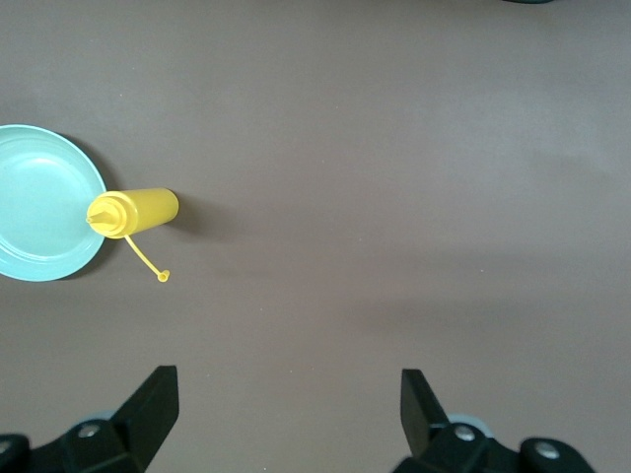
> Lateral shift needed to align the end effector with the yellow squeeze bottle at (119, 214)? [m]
Left 0.177 metres
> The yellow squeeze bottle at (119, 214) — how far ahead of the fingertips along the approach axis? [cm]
21.0 centimetres
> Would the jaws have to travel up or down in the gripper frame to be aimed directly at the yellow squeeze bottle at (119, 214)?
Up
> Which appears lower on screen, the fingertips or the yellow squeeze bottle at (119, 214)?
The fingertips
